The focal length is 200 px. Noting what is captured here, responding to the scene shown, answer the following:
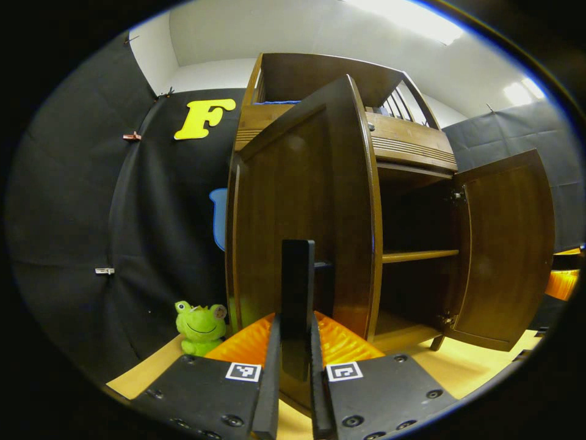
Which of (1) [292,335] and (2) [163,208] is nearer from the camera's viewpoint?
(1) [292,335]

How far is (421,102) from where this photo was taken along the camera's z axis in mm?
453

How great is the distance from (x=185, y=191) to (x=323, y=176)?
772mm

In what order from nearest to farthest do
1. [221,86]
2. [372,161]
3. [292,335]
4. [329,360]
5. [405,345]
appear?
[329,360], [292,335], [372,161], [405,345], [221,86]

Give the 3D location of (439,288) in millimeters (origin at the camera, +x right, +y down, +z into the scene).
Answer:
(430, 226, 420)

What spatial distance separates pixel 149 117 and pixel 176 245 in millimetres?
840

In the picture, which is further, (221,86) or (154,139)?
(221,86)

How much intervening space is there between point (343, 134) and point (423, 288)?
24.15 inches

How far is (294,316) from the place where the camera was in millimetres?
114

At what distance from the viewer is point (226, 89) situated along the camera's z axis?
0.861 meters

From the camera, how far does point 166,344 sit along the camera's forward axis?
37.6 cm

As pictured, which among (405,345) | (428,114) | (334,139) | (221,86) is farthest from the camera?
(221,86)

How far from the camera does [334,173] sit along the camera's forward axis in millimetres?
166

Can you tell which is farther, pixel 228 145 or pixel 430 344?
pixel 228 145

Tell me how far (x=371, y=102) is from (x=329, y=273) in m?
0.978

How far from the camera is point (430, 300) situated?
1.467ft

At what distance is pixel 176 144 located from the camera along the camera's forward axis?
758mm

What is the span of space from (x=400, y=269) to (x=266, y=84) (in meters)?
1.048

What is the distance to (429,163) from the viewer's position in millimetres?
372

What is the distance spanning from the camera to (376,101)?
2.362 feet

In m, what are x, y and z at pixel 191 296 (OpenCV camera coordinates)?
(-0.450, 0.384, 0.721)

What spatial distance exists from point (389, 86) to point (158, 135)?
113.7cm

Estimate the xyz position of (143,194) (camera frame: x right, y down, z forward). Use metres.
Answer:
(-0.684, -0.138, 0.696)
